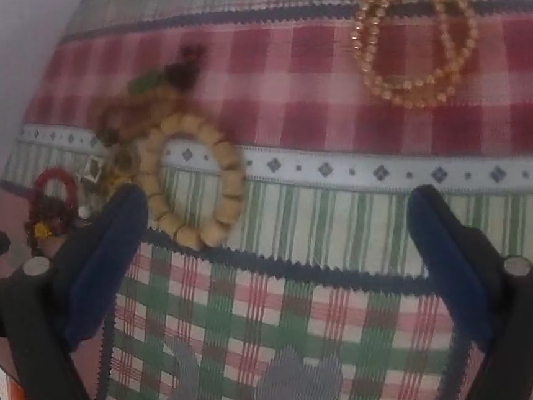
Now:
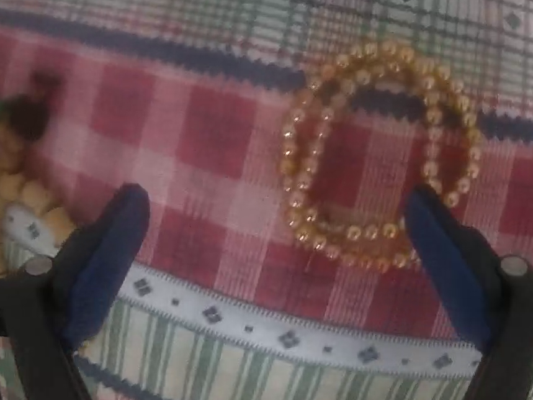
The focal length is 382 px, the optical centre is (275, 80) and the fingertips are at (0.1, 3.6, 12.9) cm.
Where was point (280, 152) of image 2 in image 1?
[352, 49]
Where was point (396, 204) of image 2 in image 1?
[430, 64]
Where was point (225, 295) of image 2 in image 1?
[333, 152]
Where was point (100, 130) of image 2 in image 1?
[236, 71]
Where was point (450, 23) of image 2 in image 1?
out of view
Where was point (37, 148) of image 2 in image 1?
[190, 95]
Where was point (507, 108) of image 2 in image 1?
out of view
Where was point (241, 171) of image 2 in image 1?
[331, 67]
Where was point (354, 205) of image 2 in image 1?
[405, 71]
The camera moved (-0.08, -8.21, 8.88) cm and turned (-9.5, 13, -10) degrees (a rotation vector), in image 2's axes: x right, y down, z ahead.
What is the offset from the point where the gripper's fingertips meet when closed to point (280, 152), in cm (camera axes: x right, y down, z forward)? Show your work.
In image 1: (352, 49)
Lens distortion: small
With the camera's turn undone = (352, 49) rotated by (9.5, -13, 10) degrees = (275, -8)
Shift in y = -8 - 152 = -160 px
Pixels from centre = -8 - 80 = -88 px
Depth = (focal length * move down - pixels from centre * move ahead) / shift = (382 * (-8.21) - (-88) * 8.88) / (-160) = (-3136.22 - (-781.44)) / (-160) = -2354.78 / (-160) = 14.7 cm
Right of the camera = (x - centre x) * depth / focal length = (280 - 275) * 14.7 / 382 = 0.2 cm
Down from the camera = (y - centre y) * depth / focal length = (152 - 80) * 14.7 / 382 = 2.8 cm
Offset = (right, down, depth) - fingertips = (0.2, 2.8, 14.7) - (0.1, 3.6, 12.9) = (0.1, -0.8, 1.8) cm
Would closing now pinch that exact spot? no
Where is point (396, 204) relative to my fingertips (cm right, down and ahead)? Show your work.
In image 1: (430, 64)
Lens distortion: noticeable, but triangulation still works here
With the camera's turn undone = (430, 64) rotated by (9.5, -13, 10) degrees = (344, 21)
Shift in y = 21 - 204 = -183 px
Pixels from centre = 21 - 80 = -59 px
Depth = (focal length * move down - pixels from centre * move ahead) / shift = (382 * (-8.21) - (-59) * 8.88) / (-183) = (-3136.22 - (-523.92)) / (-183) = -2612.3 / (-183) = 14.3 cm
Right of the camera ~ 4.9 cm
Down from the camera ~ 5.0 cm
Offset = (right, down, depth) - fingertips = (4.9, 5.0, 14.3) - (0.1, 3.6, 12.9) = (4.8, 1.4, 1.4) cm
Would closing now pinch that exact spot? maybe
